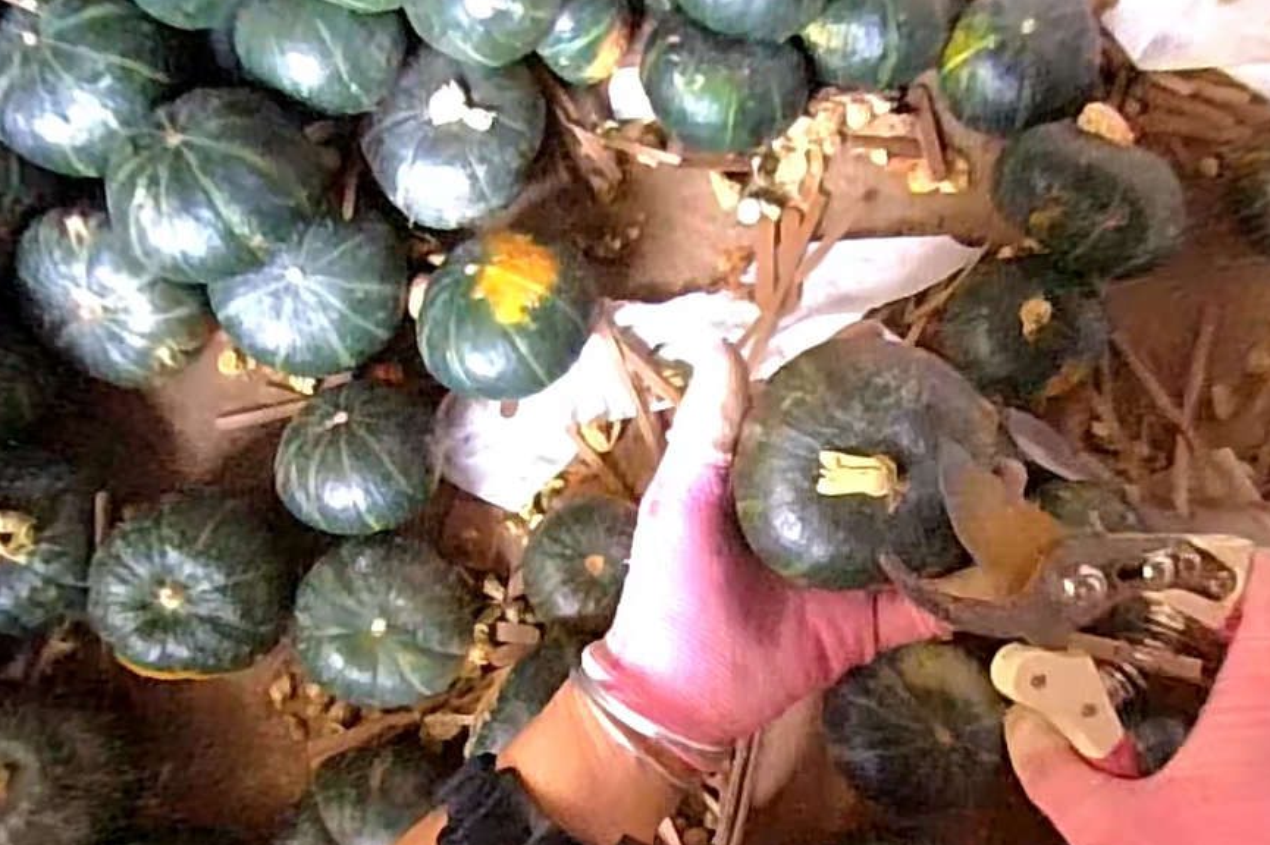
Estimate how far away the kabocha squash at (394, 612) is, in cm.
49.0
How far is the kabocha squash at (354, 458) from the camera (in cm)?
48.6
